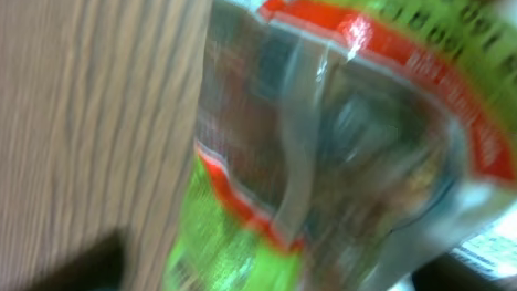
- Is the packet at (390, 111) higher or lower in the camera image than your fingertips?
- The packet at (390, 111) is higher in the camera image.
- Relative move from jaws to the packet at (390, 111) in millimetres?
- 42 mm to the right, 22 mm up and 38 mm forward, gripper frame.
